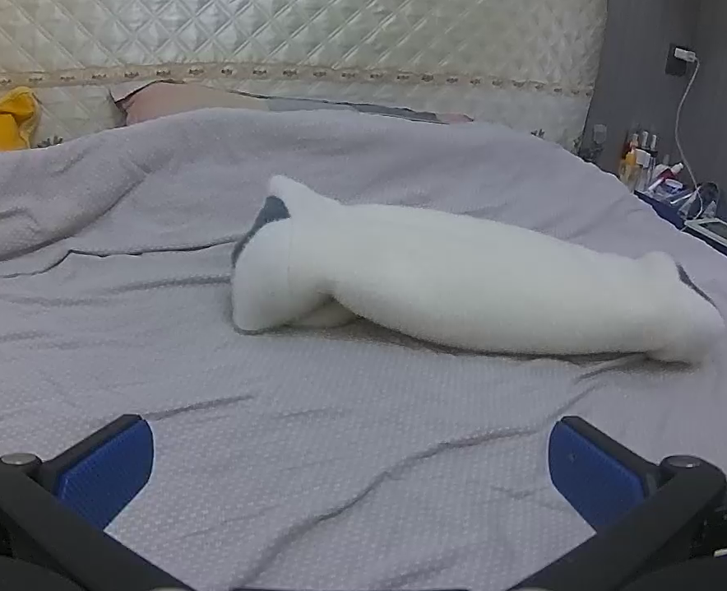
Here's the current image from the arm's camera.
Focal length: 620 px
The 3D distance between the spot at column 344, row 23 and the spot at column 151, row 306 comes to 71.6 cm.
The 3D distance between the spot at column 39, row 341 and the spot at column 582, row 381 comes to 51.5 cm.
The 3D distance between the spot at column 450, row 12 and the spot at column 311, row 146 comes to 52.8 cm.
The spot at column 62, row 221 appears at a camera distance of 67.5 cm.
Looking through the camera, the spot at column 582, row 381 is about 56.6 cm away.
